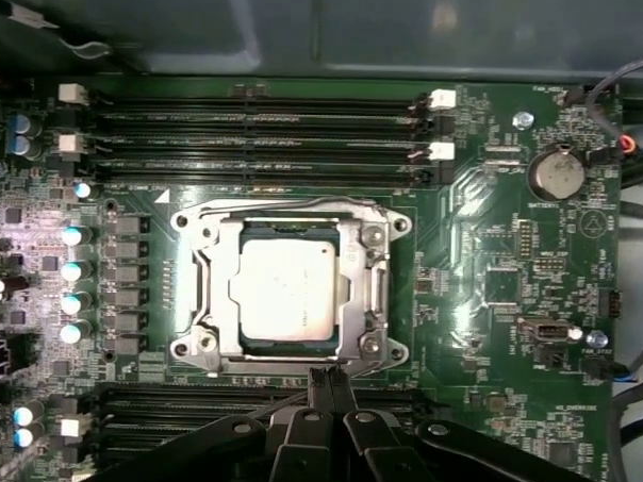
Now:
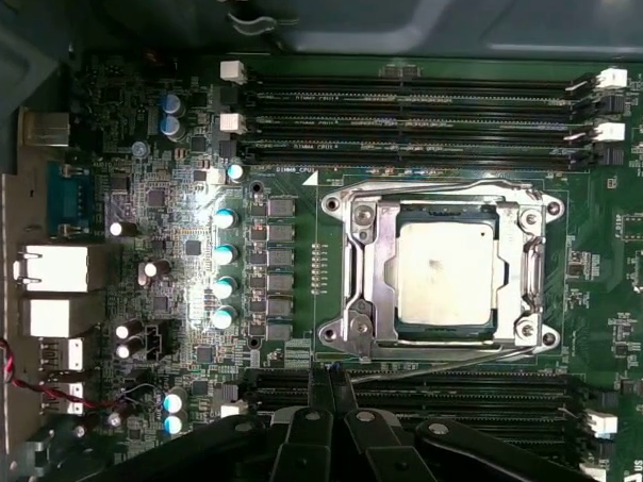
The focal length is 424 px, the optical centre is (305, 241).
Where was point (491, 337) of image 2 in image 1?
[334, 353]
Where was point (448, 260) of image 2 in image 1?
[291, 276]
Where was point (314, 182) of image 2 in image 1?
[166, 200]
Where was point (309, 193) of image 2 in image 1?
[161, 210]
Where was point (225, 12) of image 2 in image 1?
[55, 37]
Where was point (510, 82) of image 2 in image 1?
[355, 101]
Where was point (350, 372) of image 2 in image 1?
[205, 386]
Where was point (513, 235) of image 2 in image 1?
[355, 252]
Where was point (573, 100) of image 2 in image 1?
[417, 119]
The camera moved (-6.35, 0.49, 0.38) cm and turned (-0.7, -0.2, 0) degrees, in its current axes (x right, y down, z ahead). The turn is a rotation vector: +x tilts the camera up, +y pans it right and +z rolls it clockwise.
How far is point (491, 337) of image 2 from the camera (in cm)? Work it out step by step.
In image 1: (334, 353)
Lens distortion: small
With the camera's turn undone = (334, 353) rotated by (0.7, 0.2, 0) degrees = (335, 348)
Shift in x = 335 − 491 = -156 px
Pixels from centre = 335 − 305 = 30 px
Depth = (focal length × move right − pixels from centre × move ahead) / shift = (424 × (-6.35) − 30 × 0.38) / (-156) = (-2692.4 − 11.4) / (-156) = -2703.8 / (-156) = 17.3 cm
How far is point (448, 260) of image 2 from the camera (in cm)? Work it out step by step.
In image 1: (291, 276)
Lens distortion: small
With the camera's turn undone = (291, 276) rotated by (0.7, 0.2, 0) degrees = (292, 271)
Shift in x = 292 − 448 = -156 px
Pixels from centre = 292 − 305 = -13 px
Depth = (focal length × move right − pixels from centre × move ahead) / shift = (424 × (-6.35) − (-13) × 0.38) / (-156) = (-2692.4 − (-4.94)) / (-156) = -2687.46 / (-156) = 17.2 cm
